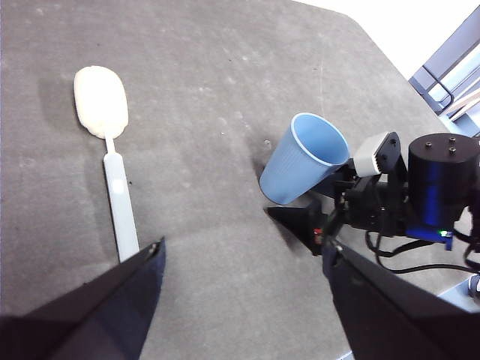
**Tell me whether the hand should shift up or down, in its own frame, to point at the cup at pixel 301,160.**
down

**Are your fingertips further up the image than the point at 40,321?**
yes

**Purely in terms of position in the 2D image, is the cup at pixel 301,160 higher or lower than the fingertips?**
higher

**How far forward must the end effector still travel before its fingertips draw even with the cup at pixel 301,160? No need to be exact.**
26 cm

